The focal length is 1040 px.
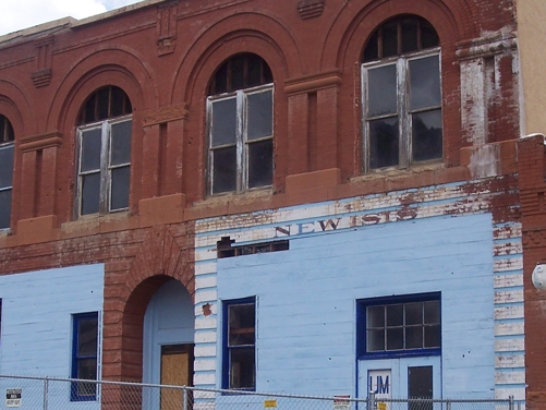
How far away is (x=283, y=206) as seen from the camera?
18.2 meters

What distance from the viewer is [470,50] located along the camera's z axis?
16.8m

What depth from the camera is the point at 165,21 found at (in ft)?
67.4

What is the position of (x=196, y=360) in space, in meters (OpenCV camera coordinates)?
(-1.38, 2.82, 18.77)

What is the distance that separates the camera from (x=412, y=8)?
58.1 feet

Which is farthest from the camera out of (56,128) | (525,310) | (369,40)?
(56,128)

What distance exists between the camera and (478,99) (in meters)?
16.6

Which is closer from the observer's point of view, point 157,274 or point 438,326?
point 438,326

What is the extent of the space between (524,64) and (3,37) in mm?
11806

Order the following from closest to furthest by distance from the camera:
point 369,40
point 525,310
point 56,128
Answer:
point 525,310 < point 369,40 < point 56,128

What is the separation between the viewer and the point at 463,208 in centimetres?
1620

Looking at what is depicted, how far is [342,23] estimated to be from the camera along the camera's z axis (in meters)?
18.3

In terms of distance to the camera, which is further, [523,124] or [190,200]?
[190,200]

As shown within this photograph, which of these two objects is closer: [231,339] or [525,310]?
[525,310]

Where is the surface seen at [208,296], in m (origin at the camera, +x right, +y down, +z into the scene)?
(-1.16, 1.64, 18.75)

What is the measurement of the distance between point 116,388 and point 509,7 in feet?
32.5

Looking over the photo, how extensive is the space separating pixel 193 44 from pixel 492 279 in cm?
774

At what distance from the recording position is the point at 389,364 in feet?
54.8

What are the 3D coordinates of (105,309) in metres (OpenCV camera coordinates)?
(-3.23, 2.00, 20.00)

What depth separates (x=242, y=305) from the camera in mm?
18482

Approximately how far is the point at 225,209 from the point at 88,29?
214 inches

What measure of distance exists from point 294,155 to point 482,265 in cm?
415

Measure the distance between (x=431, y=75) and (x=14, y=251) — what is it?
958cm
